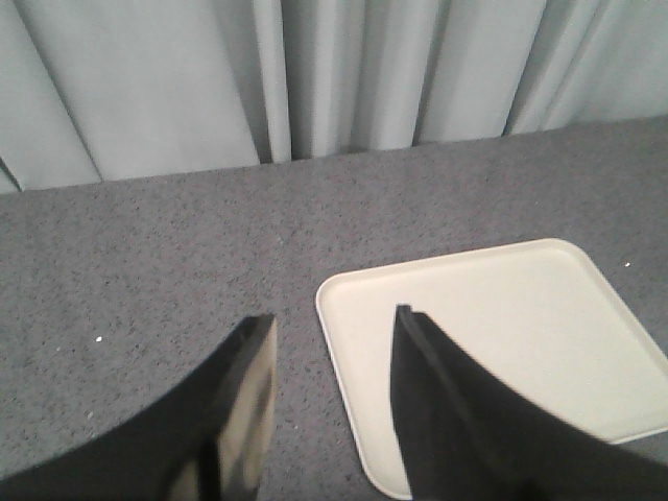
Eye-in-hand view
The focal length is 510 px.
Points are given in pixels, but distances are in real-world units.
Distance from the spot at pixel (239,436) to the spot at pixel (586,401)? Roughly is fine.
454 millimeters.
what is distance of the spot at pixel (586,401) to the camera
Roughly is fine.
454 millimeters.
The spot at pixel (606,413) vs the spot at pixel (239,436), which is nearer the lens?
The spot at pixel (239,436).
